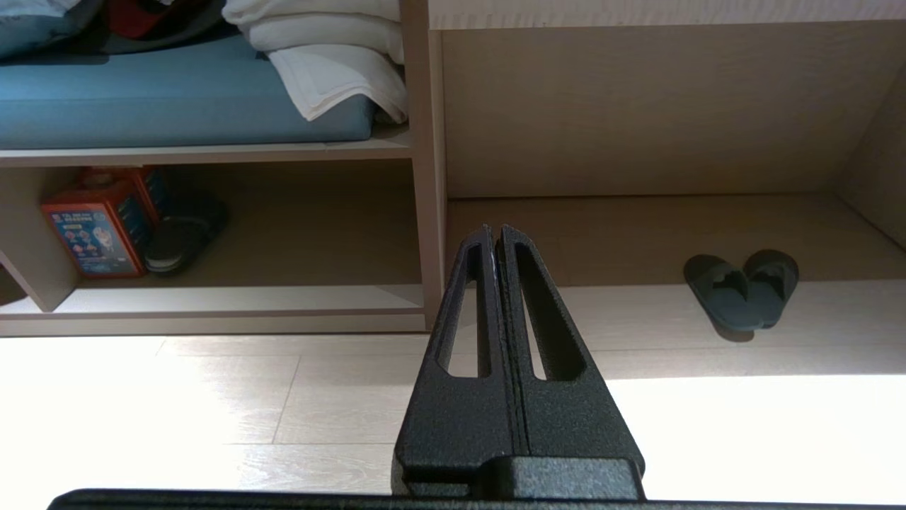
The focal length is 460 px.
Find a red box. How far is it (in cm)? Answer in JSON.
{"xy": [95, 217], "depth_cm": 93.9}
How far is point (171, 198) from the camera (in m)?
1.121
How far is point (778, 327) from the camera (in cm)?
96.9
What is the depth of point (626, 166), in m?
1.299
